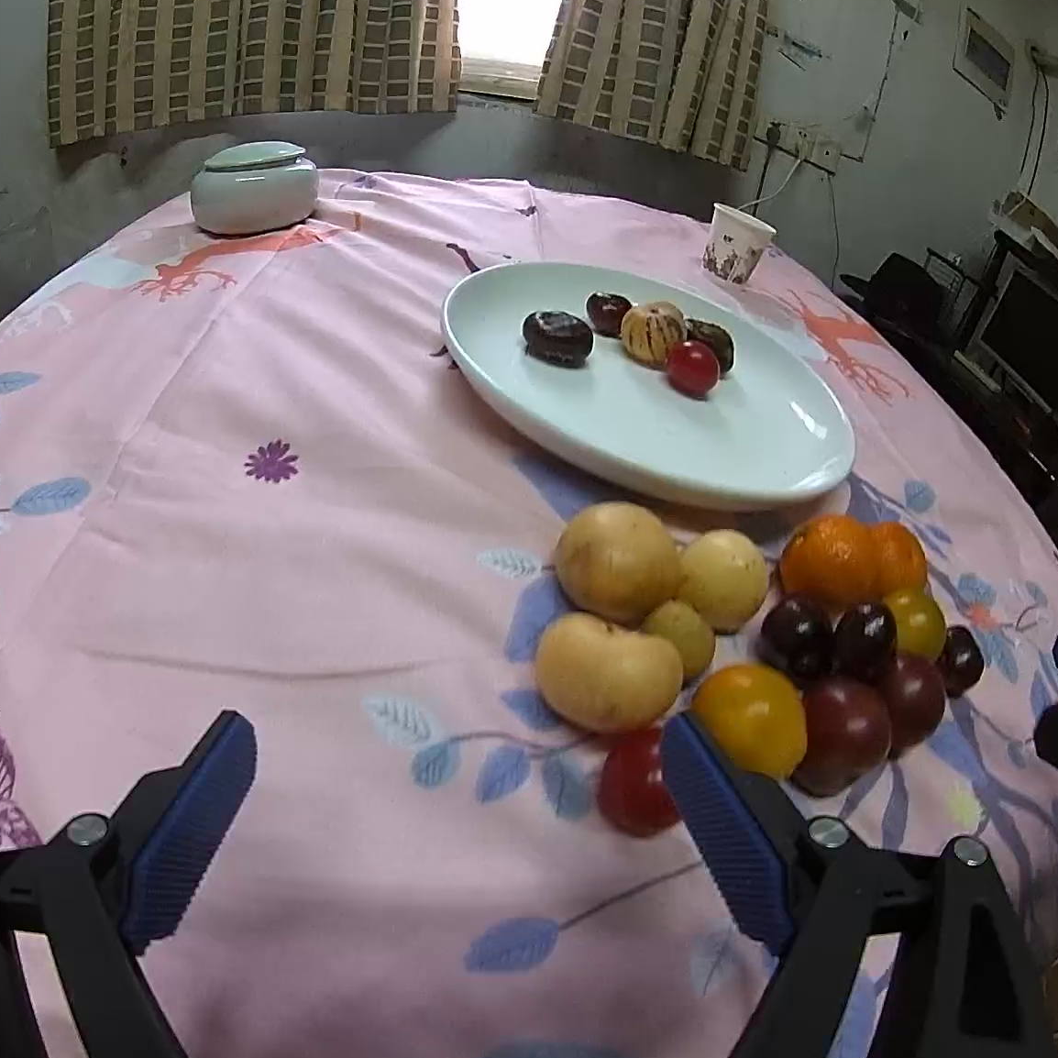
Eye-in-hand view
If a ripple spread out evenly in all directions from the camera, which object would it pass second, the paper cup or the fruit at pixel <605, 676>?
The paper cup
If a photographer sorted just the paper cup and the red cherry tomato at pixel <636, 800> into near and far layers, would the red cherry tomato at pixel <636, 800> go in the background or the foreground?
The foreground
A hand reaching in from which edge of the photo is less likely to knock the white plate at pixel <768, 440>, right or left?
Left
